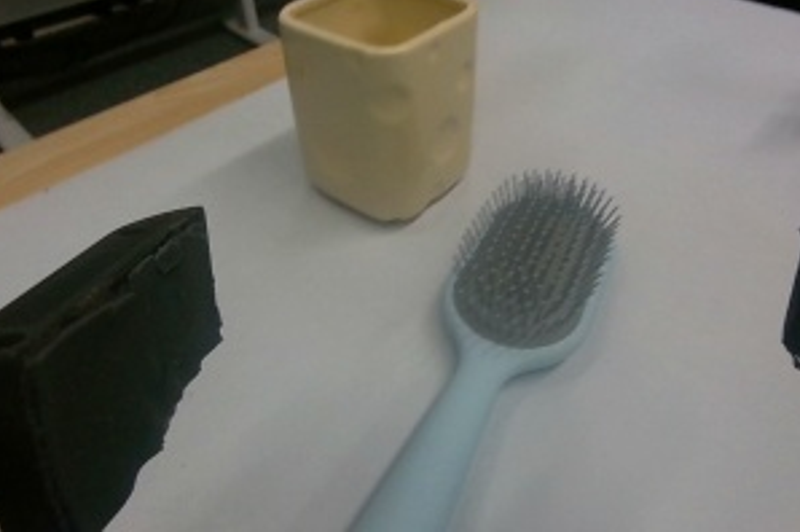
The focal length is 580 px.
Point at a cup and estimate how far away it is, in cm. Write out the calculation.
Pixel: (385, 141)
Endpoints: (291, 96), (473, 96)
Apparent size = 473 - 291 = 182 px
Physical size ≈ 9.9 cm
Depth = focal length × physical size / apparent size = 580 × 9.9 / 182 = 31.5 cm
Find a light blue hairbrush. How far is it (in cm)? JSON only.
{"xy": [522, 286], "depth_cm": 26.5}
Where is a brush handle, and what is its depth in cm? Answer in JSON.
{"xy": [414, 495], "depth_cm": 19.7}
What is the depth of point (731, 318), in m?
0.291
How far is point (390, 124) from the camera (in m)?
0.287
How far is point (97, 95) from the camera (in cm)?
162.6
